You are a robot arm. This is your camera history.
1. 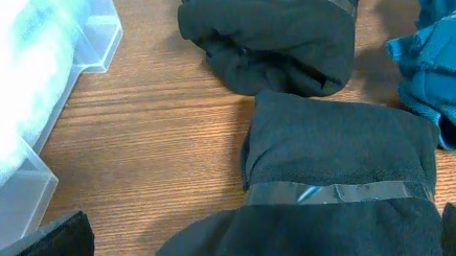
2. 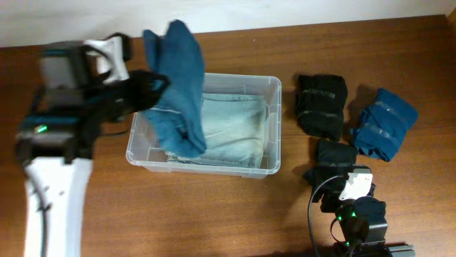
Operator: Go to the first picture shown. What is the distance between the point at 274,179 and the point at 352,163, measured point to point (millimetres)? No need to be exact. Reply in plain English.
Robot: I get 44 mm.
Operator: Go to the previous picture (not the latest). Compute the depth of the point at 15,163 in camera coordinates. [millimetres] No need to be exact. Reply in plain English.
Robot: Roughly 219 mm from the viewpoint.
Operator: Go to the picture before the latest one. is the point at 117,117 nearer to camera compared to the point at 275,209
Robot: No.
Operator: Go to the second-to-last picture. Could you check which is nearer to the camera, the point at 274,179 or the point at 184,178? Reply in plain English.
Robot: The point at 274,179 is nearer.
